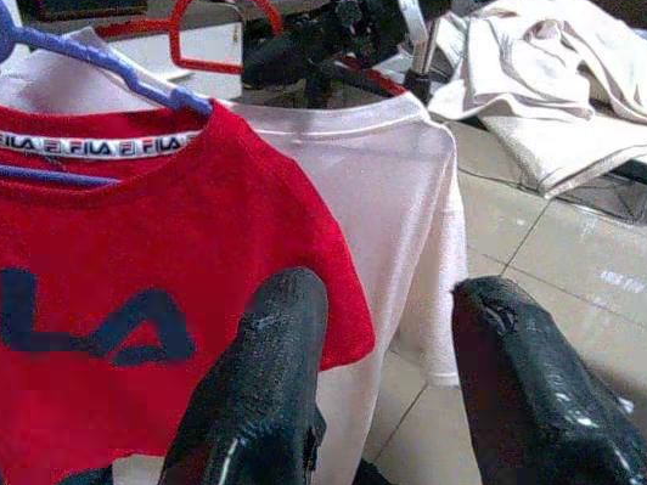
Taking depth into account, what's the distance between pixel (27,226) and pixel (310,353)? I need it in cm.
29.5 centimeters
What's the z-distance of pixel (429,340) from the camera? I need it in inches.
17.8 inches
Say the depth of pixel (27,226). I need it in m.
0.309 meters
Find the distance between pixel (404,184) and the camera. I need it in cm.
37.7 centimeters
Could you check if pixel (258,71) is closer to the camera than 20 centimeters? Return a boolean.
false
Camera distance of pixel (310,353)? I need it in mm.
76 millimeters
